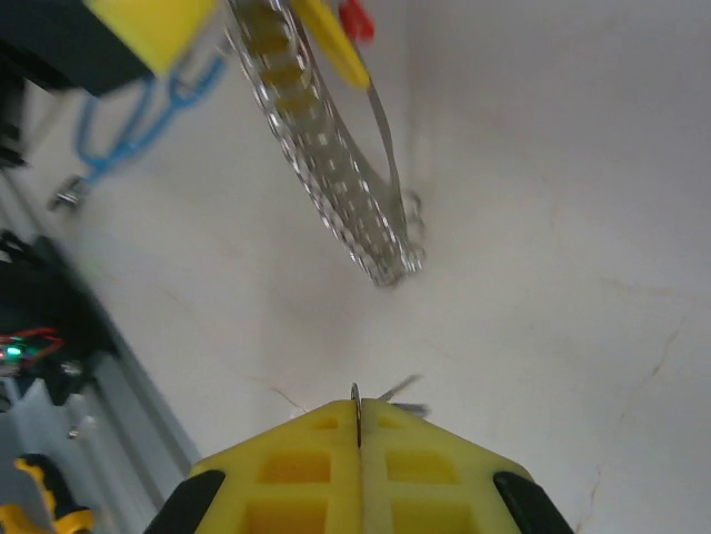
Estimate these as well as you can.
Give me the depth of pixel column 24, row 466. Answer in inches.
12.7 inches.
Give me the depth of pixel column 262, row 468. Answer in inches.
2.6 inches.
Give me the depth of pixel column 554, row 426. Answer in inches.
7.6 inches.
